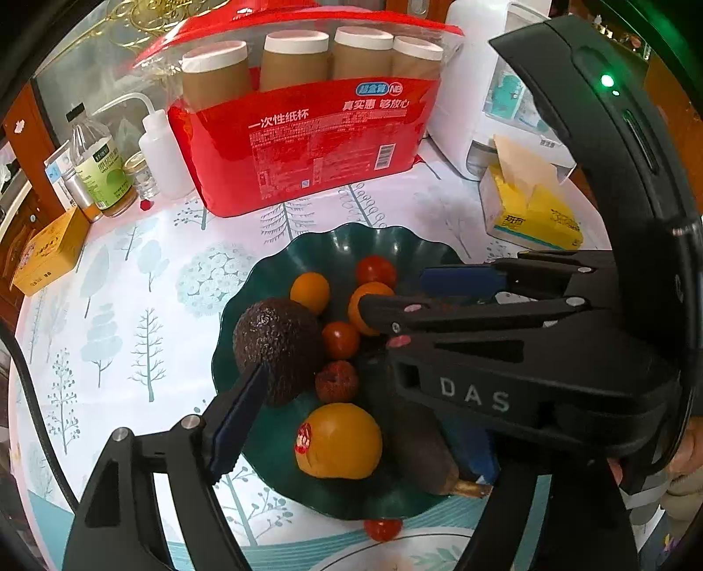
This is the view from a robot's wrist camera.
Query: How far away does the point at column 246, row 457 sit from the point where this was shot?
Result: 0.147 meters.
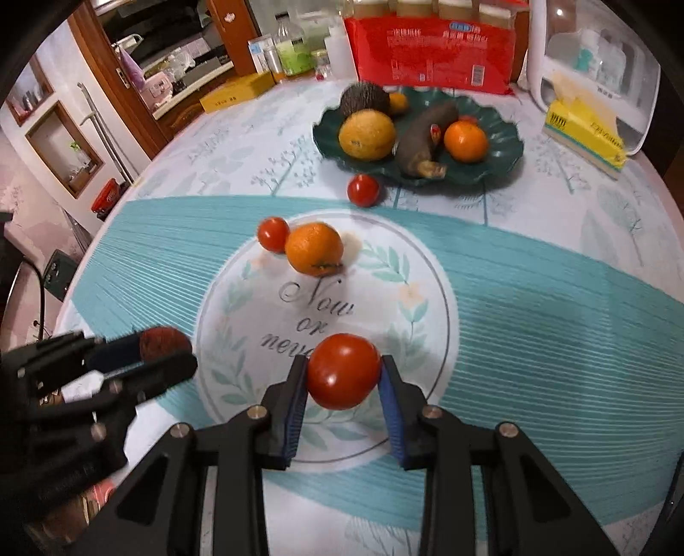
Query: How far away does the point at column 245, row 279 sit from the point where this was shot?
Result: 0.208 meters.
